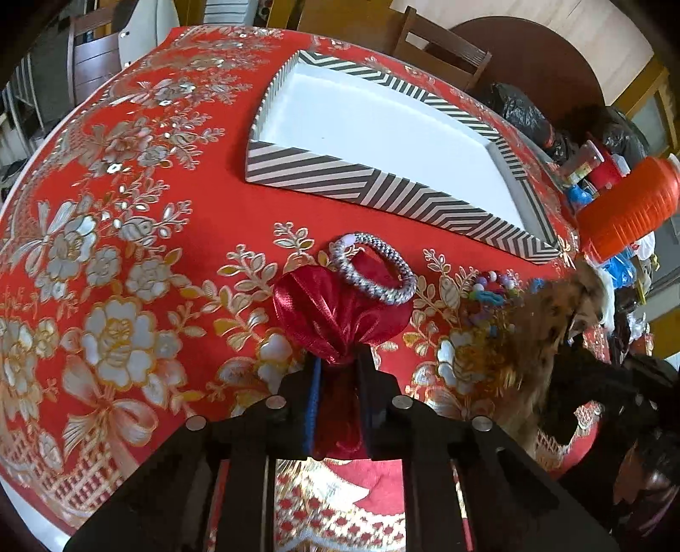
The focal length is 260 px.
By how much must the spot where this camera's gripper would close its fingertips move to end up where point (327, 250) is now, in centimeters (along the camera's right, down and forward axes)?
(-0.8, -5.6, 3.1)

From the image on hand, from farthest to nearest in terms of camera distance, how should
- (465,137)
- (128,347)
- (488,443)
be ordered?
1. (465,137)
2. (128,347)
3. (488,443)

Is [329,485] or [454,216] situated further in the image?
[454,216]

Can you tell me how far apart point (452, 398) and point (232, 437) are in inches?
5.45

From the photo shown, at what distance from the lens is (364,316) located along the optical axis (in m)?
0.115

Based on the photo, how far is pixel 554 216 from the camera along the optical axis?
355 millimetres

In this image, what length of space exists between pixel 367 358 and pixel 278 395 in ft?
0.128

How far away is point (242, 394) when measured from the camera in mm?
113

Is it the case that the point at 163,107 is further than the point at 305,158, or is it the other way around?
the point at 163,107

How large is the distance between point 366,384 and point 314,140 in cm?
19.4

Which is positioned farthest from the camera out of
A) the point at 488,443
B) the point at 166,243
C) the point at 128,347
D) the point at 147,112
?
the point at 147,112

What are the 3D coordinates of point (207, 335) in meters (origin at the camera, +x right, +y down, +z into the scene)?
(-0.067, 0.025, 0.118)

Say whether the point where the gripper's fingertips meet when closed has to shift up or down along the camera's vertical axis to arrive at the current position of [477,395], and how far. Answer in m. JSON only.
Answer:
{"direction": "down", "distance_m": 0.043}

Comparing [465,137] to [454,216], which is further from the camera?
[465,137]

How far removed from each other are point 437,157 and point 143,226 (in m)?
0.286

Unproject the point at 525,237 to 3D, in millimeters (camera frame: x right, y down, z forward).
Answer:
(175, -46, 200)

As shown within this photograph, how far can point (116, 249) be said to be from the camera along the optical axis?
114 mm

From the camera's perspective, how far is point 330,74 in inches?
9.79

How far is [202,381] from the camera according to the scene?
0.356 feet

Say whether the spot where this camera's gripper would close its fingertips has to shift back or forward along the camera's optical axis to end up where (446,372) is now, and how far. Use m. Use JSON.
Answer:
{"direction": "forward", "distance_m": 0.024}

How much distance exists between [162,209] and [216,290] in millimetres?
70

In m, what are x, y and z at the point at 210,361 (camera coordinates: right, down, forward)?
(-0.064, 0.038, 0.114)

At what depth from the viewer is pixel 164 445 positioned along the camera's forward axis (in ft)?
0.171

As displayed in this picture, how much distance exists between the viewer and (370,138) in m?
0.224

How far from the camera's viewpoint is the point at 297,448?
6.2 centimetres

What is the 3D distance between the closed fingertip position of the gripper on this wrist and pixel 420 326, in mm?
61

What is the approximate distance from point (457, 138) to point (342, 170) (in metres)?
0.263
